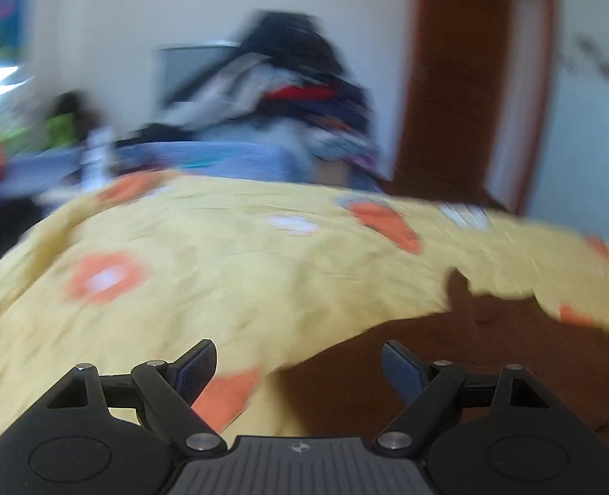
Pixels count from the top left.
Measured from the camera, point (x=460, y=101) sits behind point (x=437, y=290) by 178.5 cm.
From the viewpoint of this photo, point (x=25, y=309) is 23.5 cm away.
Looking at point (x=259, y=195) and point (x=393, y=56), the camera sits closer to point (x=259, y=195).
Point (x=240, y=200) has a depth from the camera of 50.8 cm.
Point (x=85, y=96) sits 199.4 cm from the camera.
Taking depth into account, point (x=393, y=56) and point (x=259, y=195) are 205.8 cm apart.
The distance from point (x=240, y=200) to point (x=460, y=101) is 232.5 cm.
